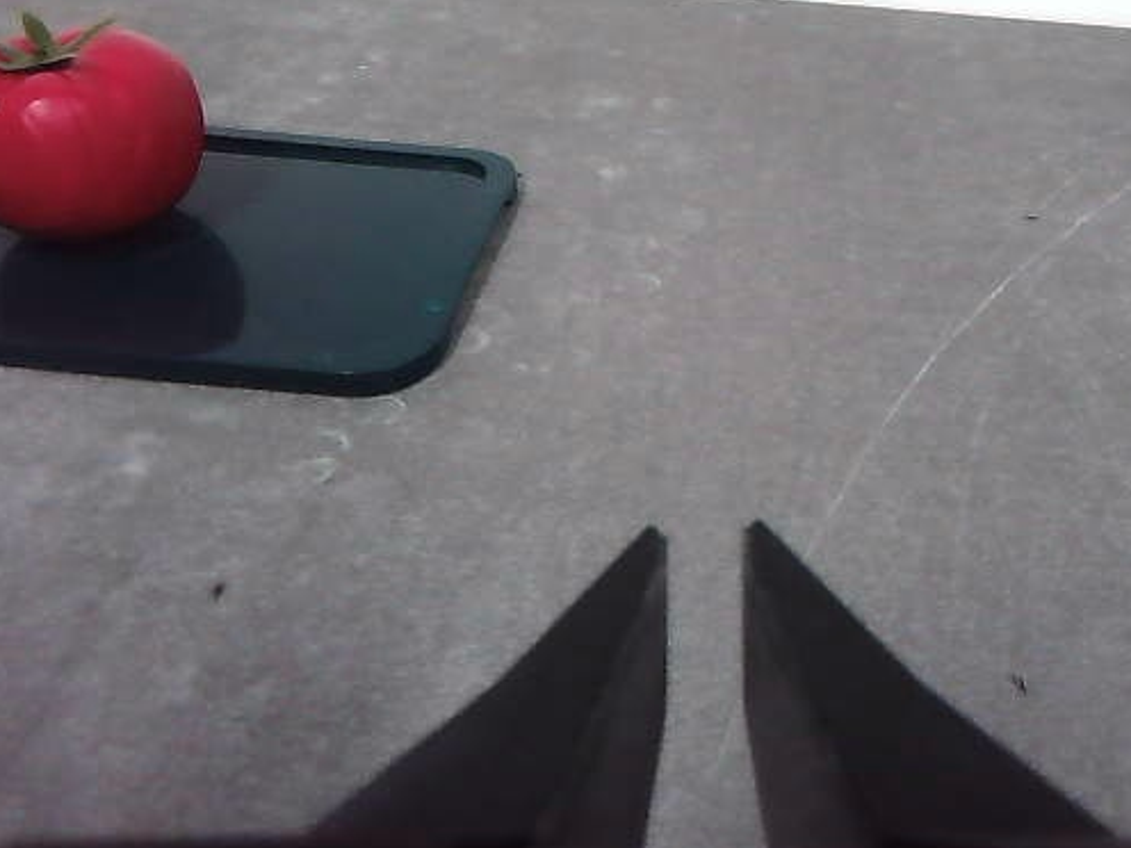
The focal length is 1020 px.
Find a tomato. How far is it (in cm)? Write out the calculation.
Position in the image: (76, 124)
Edges: (78, 30), (78, 238)
Size in pixels = 238 - 30 = 208 px
Physical size ≈ 7.2 cm
Distance from the camera = focal length * physical size / size in pixels = 1020 * 7.2 / 208 = 35.3 cm
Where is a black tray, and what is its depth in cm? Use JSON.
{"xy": [313, 265], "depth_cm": 36.9}
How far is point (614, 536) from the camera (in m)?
0.28
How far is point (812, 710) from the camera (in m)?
0.08
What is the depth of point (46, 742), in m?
0.22
